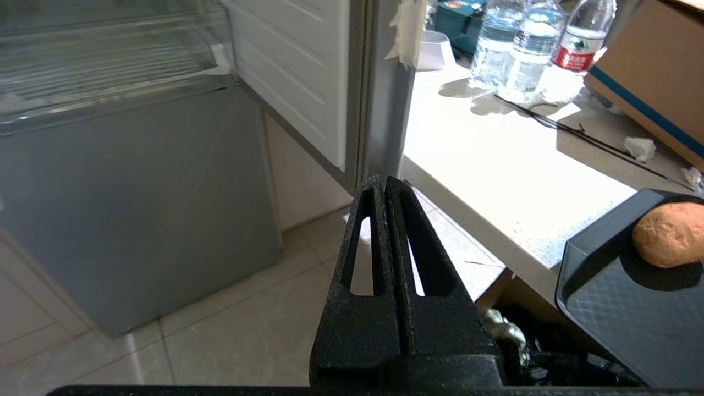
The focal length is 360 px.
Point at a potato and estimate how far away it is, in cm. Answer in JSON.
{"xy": [667, 233], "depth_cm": 38.2}
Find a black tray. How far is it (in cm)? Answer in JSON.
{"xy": [616, 324], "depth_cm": 35.6}
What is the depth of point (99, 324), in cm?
104.5
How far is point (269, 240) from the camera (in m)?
1.241
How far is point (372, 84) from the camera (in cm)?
40.3
